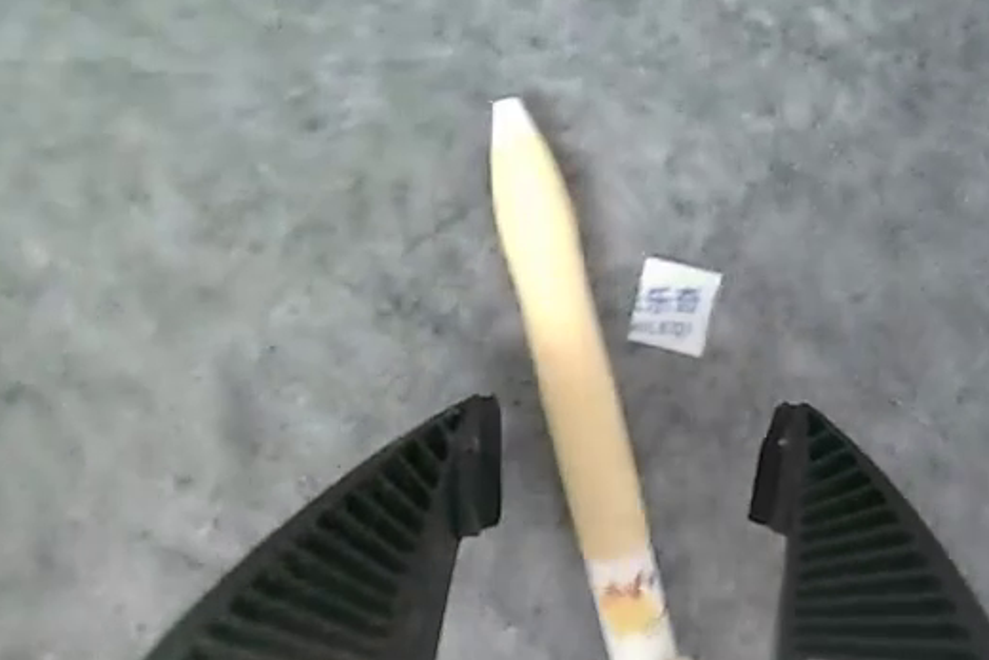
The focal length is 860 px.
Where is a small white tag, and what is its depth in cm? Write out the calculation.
Pixel: (678, 293)
Opposite edges: (664, 349), (684, 265)
Apparent size = sqrt((684 - 664)^2 + (349 - 265)^2) = 86 px
Actual size: about 1.3 cm
Distance = focal length * actual size / apparent size = 860 * 1.3 / 86 = 13.0 cm
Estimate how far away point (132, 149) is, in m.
0.118
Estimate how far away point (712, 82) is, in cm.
13.0
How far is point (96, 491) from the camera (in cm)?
12.3
